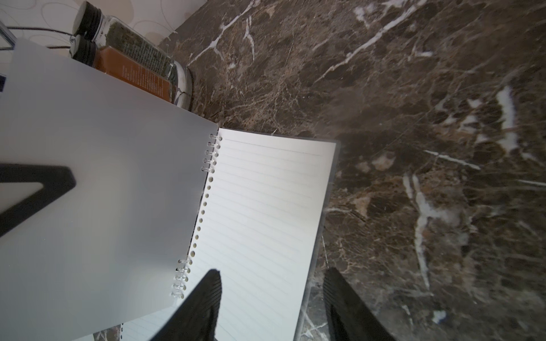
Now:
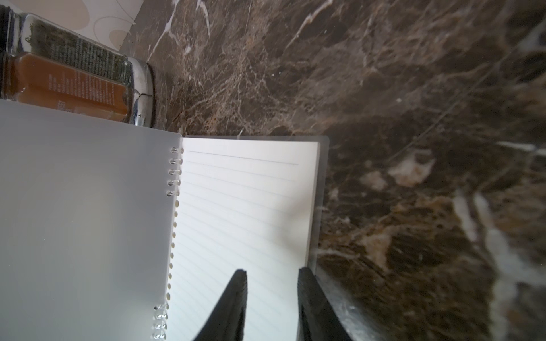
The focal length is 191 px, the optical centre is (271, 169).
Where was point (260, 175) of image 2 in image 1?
[288, 160]
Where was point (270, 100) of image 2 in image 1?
[300, 113]
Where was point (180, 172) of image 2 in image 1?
[216, 155]
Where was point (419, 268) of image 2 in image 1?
[384, 214]
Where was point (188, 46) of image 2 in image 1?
[233, 63]
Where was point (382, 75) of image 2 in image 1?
[373, 109]
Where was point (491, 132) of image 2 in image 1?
[421, 145]
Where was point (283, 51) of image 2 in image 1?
[312, 83]
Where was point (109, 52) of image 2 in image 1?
[162, 55]
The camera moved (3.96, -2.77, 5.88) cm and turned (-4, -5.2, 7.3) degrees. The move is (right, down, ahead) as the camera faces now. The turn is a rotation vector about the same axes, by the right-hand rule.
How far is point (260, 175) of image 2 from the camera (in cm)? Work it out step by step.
In image 1: (288, 160)
Lens distortion: small
Without the rotation = (288, 160) rotated by (4, 5.2, -7.3) degrees = (304, 143)
Disparity in x = 304 − 260 = 44 px
Pixels from centre = 304 − 271 = 33 px
Depth = (focal length × move right − pixels from centre × move ahead) / disparity = (191 × 3.96 − 33 × 5.88) / 44 = (756.36 − 194.04) / 44 = 562.32 / 44 = 12.8 cm
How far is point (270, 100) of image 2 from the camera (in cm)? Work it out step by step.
In image 1: (300, 113)
Lens distortion: small
Without the rotation = (300, 113) rotated by (4, 5.2, -7.3) degrees = (310, 93)
Disparity in x = 310 − 270 = 40 px
Pixels from centre = 310 − 271 = 39 px
Depth = (focal length × move right − pixels from centre × move ahead) / disparity = (191 × 3.96 − 39 × 5.88) / 40 = (756.36 − 229.32) / 40 = 527.04 / 40 = 13.2 cm
